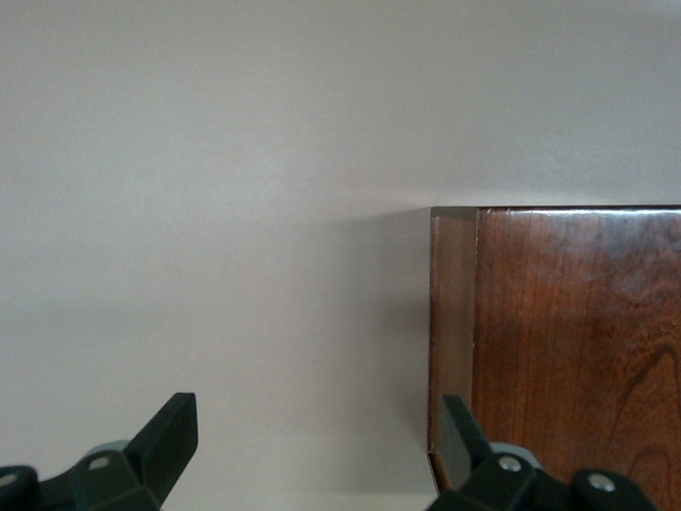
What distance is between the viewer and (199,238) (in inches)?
21.81

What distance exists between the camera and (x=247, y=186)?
54.3 centimetres

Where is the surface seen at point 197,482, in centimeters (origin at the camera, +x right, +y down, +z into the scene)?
(-21.3, 32.4, 59.5)

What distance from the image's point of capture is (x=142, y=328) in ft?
1.875

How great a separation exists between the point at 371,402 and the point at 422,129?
37.3 cm

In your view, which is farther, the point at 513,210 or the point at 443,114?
the point at 443,114

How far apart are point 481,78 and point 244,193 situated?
33.7 centimetres

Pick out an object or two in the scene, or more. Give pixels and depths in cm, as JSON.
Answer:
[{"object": "box", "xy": [575, 352], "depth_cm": 33.8}]

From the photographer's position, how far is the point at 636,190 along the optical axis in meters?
0.524

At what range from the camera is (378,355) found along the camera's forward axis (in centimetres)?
56.3

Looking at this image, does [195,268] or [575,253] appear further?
[195,268]

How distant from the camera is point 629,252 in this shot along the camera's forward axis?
327 mm

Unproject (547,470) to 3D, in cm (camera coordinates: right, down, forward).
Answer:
(17.5, 18.0, 35.1)

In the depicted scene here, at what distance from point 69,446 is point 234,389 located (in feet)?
0.863

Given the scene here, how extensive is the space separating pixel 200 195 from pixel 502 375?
42.3 centimetres

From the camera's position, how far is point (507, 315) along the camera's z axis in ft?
1.103

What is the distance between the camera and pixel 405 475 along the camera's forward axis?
58.1 cm
